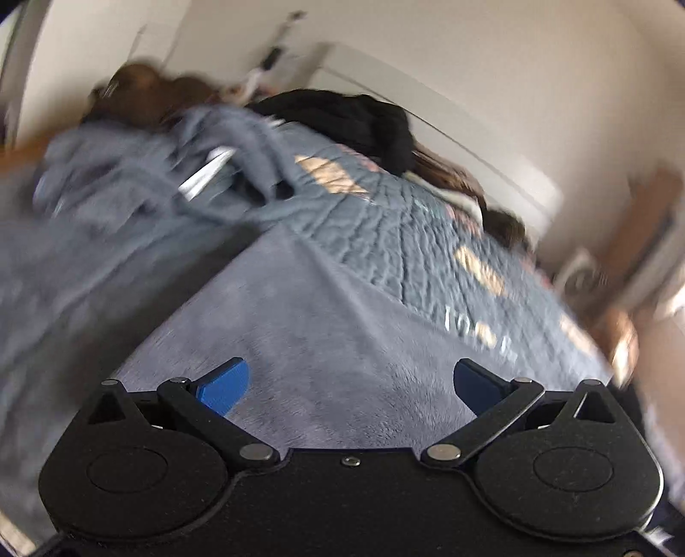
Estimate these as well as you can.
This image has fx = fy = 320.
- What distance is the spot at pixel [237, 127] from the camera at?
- 0.38 metres.
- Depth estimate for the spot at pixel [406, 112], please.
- Its depth is about 1.55 metres.
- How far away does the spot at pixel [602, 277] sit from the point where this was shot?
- The spot at pixel [602, 277] sits about 1.61 metres away.
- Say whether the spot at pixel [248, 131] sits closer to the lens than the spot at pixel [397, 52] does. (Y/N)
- Y
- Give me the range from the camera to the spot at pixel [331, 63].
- Roughly 1.46 metres from the viewpoint.
